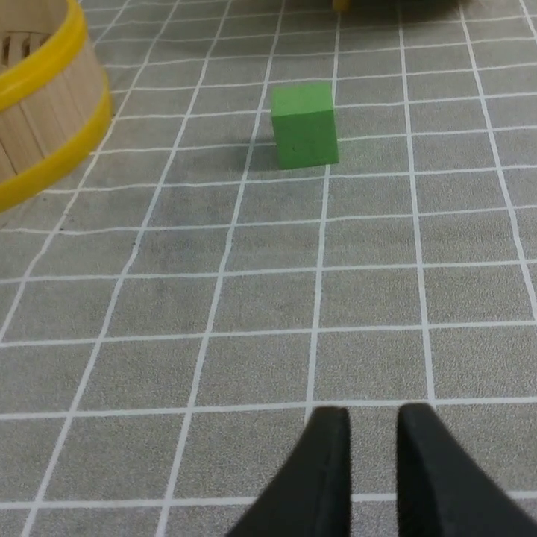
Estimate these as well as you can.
Seen from the camera, the small green cube at [303, 107] lies at a depth of 15 inches.
